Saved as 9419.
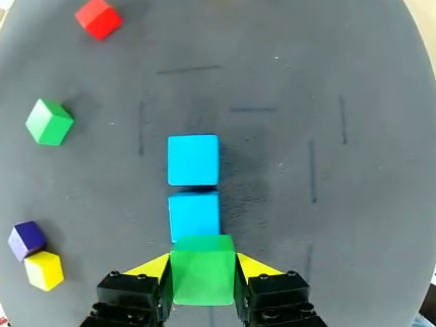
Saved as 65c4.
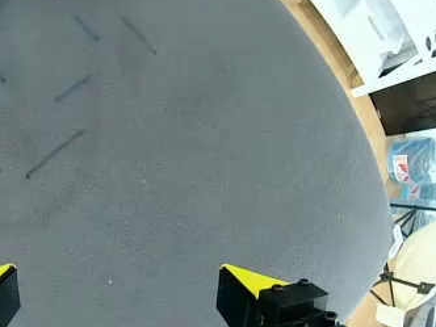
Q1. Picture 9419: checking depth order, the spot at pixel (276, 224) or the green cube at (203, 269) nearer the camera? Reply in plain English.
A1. Of the spot at pixel (276, 224) and the green cube at (203, 269), nearest the camera position is the green cube at (203, 269).

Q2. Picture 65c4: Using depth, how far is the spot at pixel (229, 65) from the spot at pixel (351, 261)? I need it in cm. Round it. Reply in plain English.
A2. Straight-line distance, the spot at pixel (229, 65) to the spot at pixel (351, 261): 27 centimeters.

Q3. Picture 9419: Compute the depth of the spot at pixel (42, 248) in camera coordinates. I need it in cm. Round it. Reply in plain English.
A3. From where the picture was taken, the spot at pixel (42, 248) is about 16 centimeters away.

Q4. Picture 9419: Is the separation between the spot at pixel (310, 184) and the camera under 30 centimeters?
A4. yes

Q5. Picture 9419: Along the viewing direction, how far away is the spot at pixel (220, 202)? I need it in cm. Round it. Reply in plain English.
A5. Relative to the camera, the spot at pixel (220, 202) sits at a depth of 15 centimeters.

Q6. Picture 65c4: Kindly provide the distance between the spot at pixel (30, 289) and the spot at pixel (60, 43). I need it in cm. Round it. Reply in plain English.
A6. As the crow flies, the spot at pixel (30, 289) to the spot at pixel (60, 43) is 21 centimeters.

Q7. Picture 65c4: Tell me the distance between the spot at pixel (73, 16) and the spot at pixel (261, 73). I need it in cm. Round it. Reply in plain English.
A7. The spot at pixel (73, 16) and the spot at pixel (261, 73) sit about 18 centimeters from each other.

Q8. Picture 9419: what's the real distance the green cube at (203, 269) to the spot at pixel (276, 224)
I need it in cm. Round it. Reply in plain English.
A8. The green cube at (203, 269) and the spot at pixel (276, 224) sit about 8 centimeters from each other.

